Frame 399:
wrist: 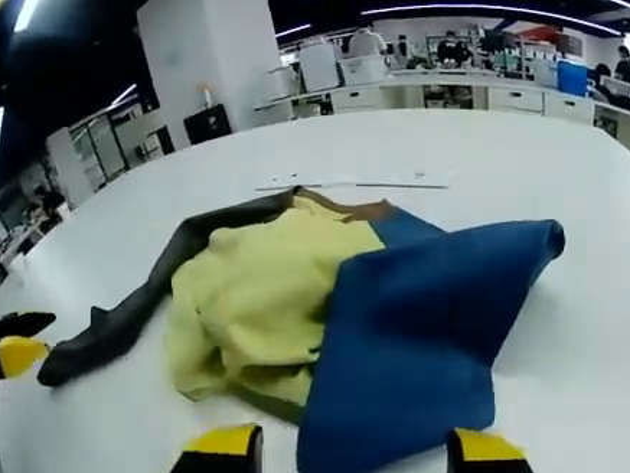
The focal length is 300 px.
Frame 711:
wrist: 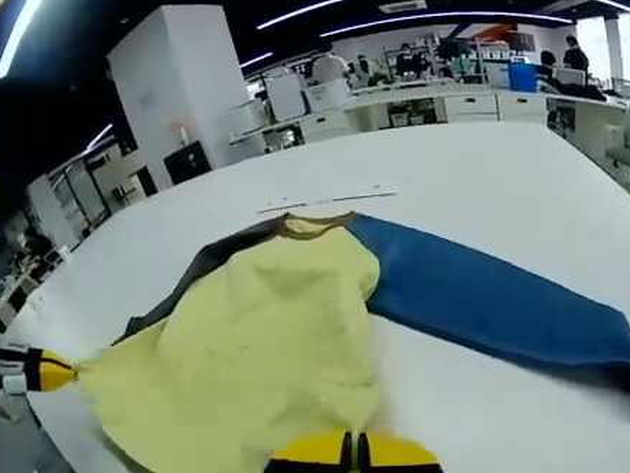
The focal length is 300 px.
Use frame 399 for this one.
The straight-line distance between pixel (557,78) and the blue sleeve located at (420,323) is 253.0 cm.
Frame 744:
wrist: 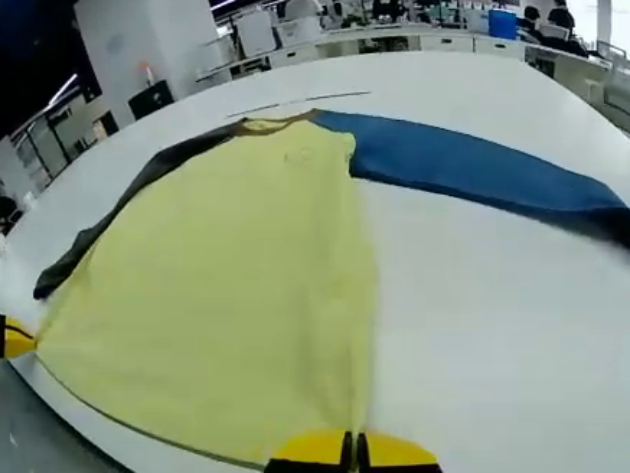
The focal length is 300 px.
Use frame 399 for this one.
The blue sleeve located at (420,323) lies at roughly 14.7 cm from the camera.
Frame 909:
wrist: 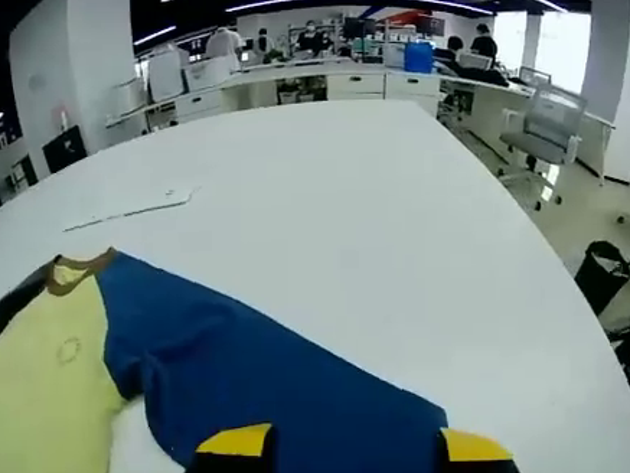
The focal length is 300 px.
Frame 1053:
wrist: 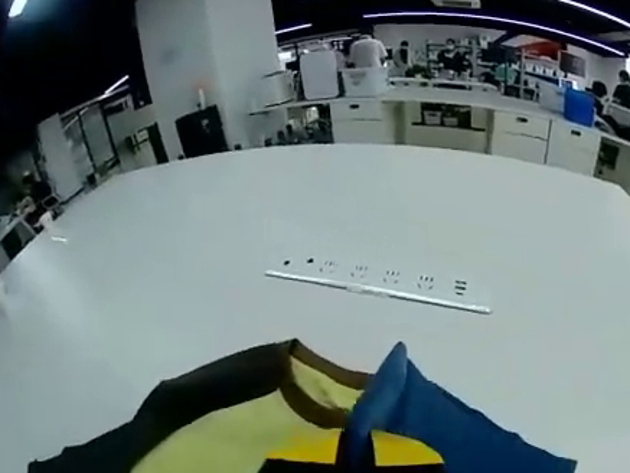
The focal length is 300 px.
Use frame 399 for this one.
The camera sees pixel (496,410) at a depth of 12.3 cm.
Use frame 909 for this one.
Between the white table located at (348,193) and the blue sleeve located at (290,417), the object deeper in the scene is the white table.
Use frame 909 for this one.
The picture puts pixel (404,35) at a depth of 426.4 cm.
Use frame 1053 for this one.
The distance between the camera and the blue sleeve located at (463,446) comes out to 15.3 cm.
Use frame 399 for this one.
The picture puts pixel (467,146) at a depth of 46.0 cm.
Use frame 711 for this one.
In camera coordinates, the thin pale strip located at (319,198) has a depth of 59.0 cm.
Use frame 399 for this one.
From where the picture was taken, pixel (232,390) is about 17.6 cm away.
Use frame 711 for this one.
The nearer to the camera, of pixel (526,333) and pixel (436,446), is pixel (436,446).
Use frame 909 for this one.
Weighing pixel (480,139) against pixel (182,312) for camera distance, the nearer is pixel (182,312).
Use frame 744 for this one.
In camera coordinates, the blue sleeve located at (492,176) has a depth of 23.0 cm.
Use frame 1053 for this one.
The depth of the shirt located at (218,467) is 18.4 cm.
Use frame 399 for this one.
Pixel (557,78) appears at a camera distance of 150.7 cm.
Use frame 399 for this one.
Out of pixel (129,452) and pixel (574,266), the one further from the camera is pixel (574,266).
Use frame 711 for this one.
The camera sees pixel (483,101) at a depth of 181.4 cm.
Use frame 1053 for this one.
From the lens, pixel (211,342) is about 32.5 cm away.
